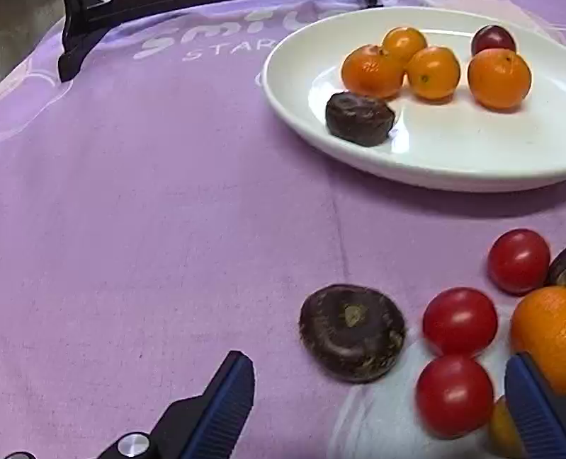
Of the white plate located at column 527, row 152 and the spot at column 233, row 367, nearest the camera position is the spot at column 233, row 367.
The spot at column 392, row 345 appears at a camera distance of 159 mm.
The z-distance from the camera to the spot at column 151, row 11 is 454 mm.
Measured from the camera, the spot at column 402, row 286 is 192 mm away.
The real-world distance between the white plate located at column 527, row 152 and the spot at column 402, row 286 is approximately 130 mm.
